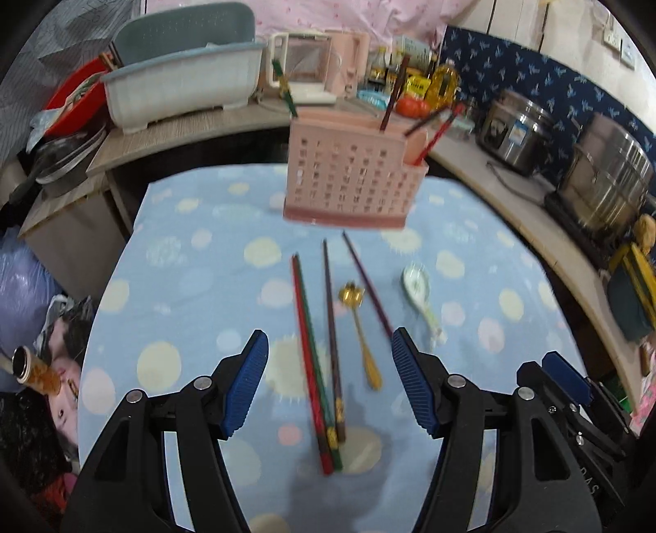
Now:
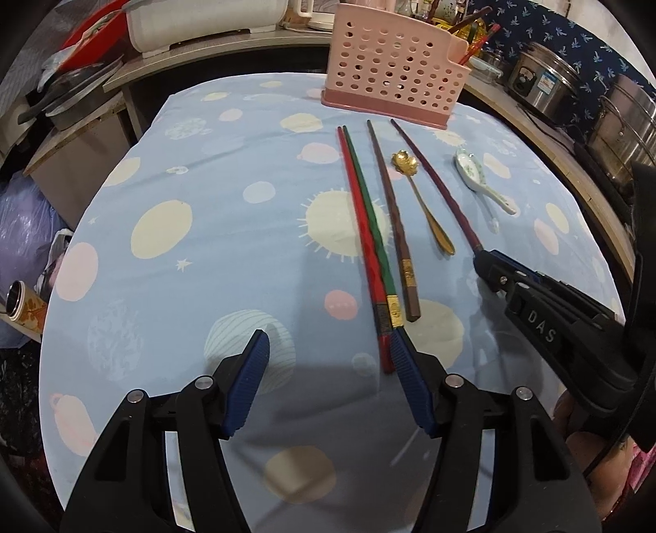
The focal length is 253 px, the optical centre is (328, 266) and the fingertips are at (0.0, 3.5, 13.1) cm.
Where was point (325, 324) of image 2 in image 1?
[278, 450]
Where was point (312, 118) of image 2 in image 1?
[272, 245]
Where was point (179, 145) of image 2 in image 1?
[159, 275]
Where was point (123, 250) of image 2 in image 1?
[131, 377]
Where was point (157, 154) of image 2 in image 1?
[142, 285]
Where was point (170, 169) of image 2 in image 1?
[156, 306]
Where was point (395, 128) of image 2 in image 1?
[348, 248]
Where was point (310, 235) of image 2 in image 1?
[267, 382]
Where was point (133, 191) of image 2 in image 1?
[127, 323]
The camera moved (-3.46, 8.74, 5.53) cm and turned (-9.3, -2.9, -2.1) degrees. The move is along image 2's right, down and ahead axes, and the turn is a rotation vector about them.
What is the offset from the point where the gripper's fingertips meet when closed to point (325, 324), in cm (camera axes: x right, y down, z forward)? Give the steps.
In image 1: (278, 450)
Lens distortion: too large to triangulate
Depth by eye ≈ 13.6 cm
Right of the camera = (x − centre x) × depth / focal length = (325 − 328) × 13.6 / 253 = -0.2 cm
Down from the camera = (y − centre y) × depth / focal length = (324 − 266) × 13.6 / 253 = 3.1 cm
From the fingertips = (right, down, depth) − fingertips = (-0.2, 3.1, 13.6) − (0.0, 3.5, 13.1) = (-0.2, -0.4, 0.5) cm
Between the fingers? maybe
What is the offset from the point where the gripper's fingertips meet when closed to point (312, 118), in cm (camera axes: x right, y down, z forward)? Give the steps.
In image 1: (272, 245)
Lens distortion: too large to triangulate
Depth by eye ≈ 25.2 cm
Right of the camera ≈ -1.9 cm
Down from the camera ≈ -16.8 cm
From the fingertips = (right, down, depth) − fingertips = (-1.9, -16.8, 25.2) − (0.0, 3.5, 13.1) = (-1.9, -20.3, 12.1) cm
Between the fingers? no
